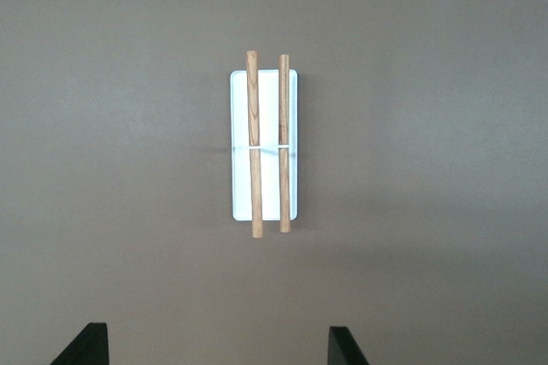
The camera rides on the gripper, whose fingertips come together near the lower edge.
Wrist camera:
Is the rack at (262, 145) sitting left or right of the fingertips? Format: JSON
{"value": "right"}
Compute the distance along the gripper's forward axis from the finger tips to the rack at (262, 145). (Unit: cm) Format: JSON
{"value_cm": 38.7}
